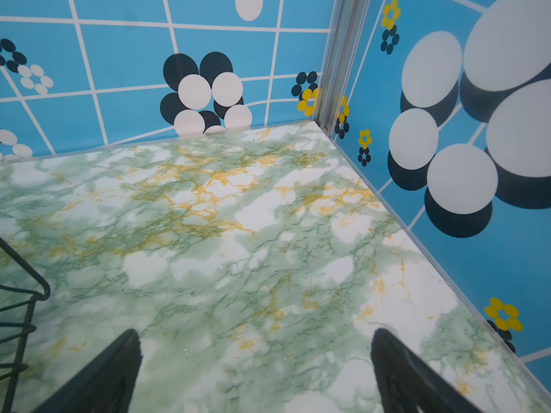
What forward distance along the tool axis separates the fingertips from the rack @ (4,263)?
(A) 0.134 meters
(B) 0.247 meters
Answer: (A)
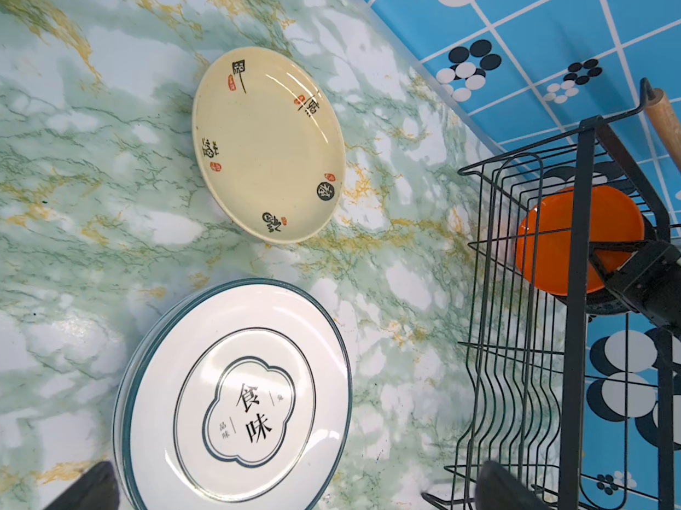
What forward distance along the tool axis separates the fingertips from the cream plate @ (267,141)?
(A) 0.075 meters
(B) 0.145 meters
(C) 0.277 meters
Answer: (C)
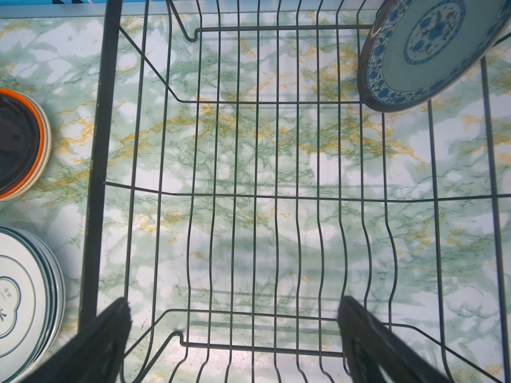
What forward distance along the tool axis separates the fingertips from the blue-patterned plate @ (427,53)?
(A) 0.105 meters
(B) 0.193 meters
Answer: (B)
